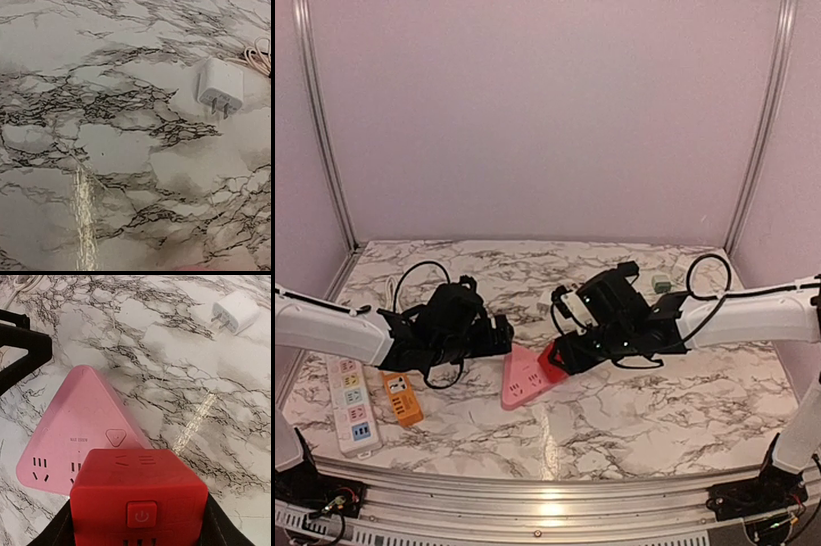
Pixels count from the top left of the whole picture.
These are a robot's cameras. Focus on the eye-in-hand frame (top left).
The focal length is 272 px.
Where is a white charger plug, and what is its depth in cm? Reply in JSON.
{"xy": [220, 87], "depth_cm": 23.3}
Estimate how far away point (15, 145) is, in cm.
17.5
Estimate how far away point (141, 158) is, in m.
0.207
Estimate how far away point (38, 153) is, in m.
0.179
